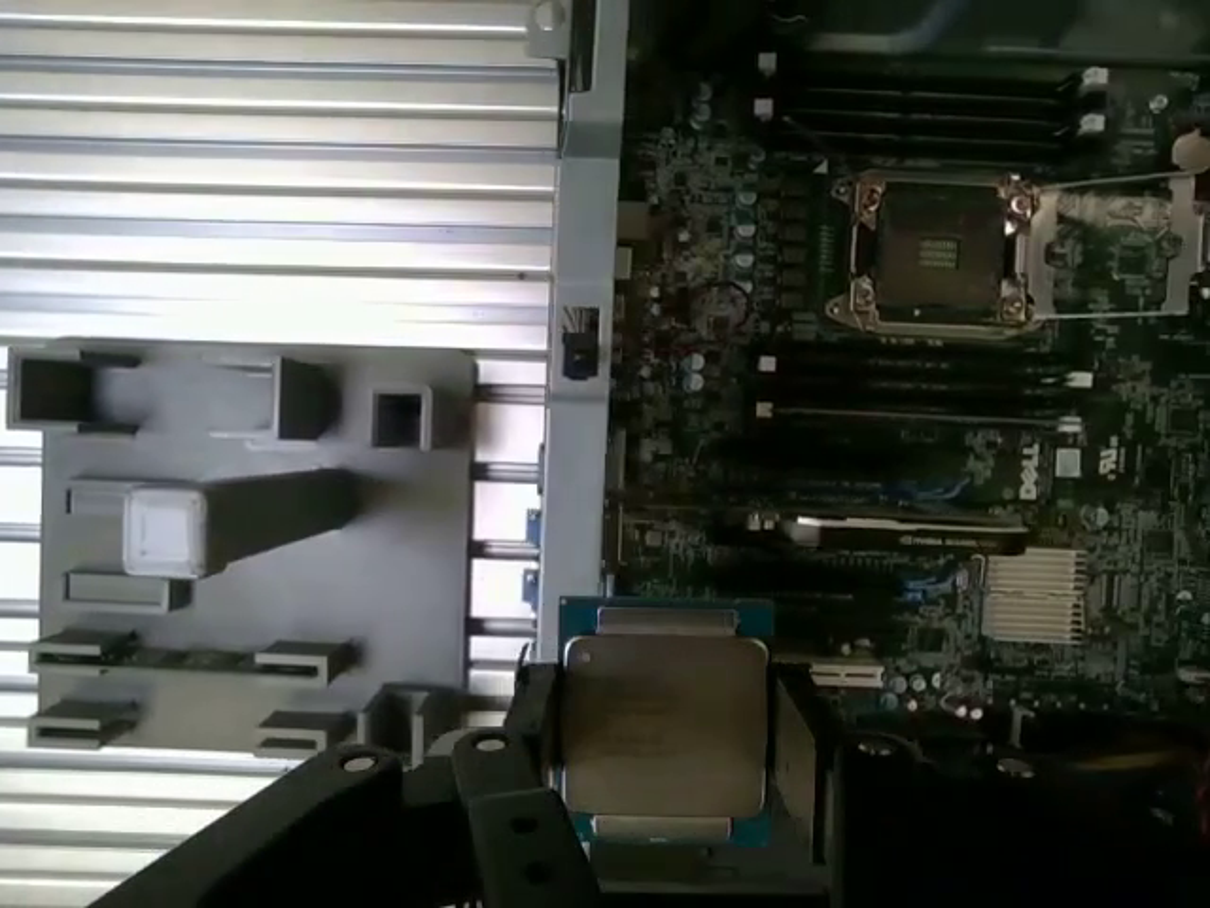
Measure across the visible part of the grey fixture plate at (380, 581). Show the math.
Real size ≈ 21.7 cm
Opposite edges: (43, 544), (467, 553)
Size in the image = sqrt((467 - 43)^2 + (553 - 544)^2) = 424 px
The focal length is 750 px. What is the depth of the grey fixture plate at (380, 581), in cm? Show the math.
Depth = focal length * real size / size in the image = 750 * 21.7 / 424 = 38.4 cm
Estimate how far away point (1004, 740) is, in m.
0.352
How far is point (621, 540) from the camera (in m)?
0.350
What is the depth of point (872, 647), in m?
0.356
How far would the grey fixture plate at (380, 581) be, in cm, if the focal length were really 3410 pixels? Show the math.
Depth = focal length * real size / size in the image = 3410 * 21.7 / 424 = 174.5 cm
